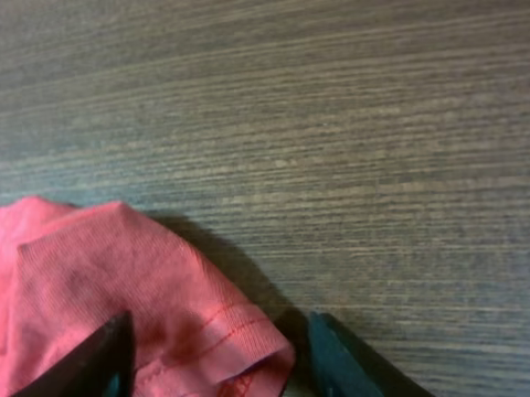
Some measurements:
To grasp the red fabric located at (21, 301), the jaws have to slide left.
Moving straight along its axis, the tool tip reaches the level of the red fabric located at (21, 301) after 0.010 meters.
